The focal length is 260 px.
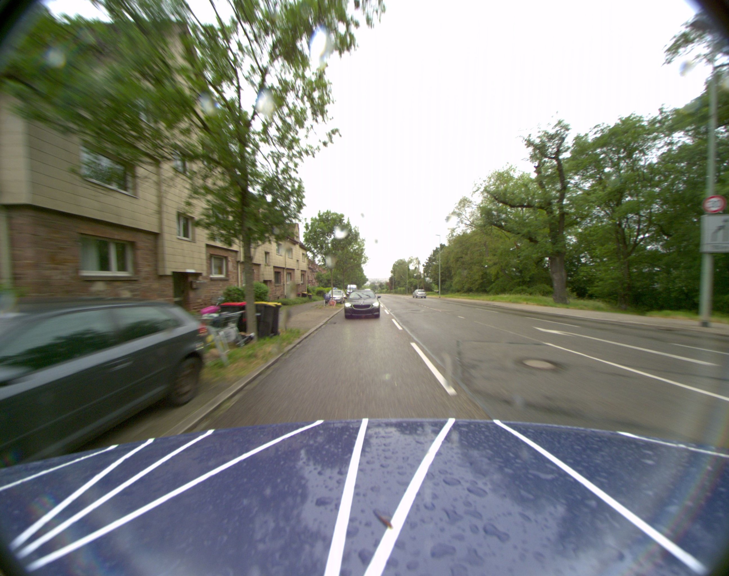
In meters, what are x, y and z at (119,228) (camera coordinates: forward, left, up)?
(8.15, 7.85, 1.98)

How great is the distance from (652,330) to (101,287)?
60.3 feet

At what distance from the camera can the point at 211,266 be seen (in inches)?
536

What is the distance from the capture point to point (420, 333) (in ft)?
28.4

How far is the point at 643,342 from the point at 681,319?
689 centimetres

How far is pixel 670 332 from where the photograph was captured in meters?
8.62

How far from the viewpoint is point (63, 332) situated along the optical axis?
2.21 m

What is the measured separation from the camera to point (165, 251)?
388 inches

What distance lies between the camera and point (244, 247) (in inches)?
249

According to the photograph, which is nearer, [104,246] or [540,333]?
[540,333]

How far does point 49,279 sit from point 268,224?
5.86 m

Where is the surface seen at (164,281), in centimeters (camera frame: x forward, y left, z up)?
(1017, 799, 36)

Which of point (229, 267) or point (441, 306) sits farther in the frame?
point (441, 306)

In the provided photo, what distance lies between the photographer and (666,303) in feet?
113

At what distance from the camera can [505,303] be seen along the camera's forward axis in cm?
2238

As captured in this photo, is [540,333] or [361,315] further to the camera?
[361,315]

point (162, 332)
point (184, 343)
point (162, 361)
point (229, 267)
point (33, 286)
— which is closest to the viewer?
point (162, 361)

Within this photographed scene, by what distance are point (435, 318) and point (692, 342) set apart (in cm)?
773

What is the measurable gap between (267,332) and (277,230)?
9.20 ft

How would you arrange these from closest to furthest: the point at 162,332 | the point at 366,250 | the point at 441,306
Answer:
the point at 162,332 → the point at 441,306 → the point at 366,250

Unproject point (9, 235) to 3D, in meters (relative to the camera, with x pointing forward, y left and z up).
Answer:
(6.03, 8.38, 1.30)

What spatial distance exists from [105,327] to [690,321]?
57.5 ft

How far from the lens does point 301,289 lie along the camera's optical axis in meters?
31.9
